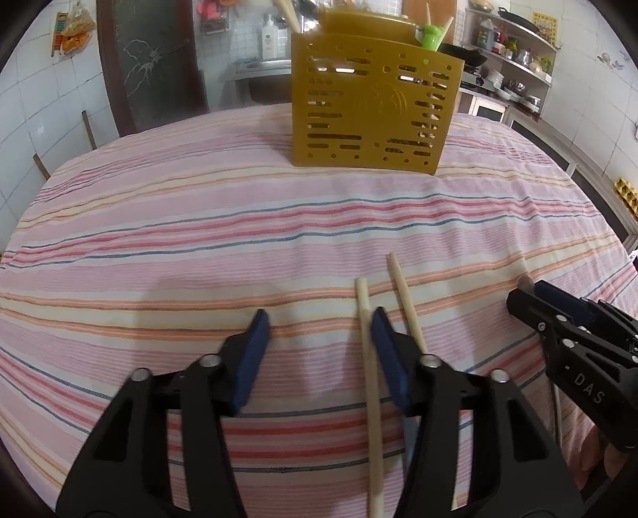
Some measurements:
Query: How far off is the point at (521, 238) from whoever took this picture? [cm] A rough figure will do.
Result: roughly 17 centimeters
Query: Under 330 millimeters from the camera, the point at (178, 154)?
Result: yes
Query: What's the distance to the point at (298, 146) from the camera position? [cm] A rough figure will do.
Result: roughly 21 centimeters
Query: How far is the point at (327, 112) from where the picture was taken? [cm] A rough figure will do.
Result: roughly 19 centimeters
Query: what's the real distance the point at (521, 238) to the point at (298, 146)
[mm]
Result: roughly 228 millimeters
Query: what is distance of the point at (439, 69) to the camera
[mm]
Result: roughly 148 millimeters
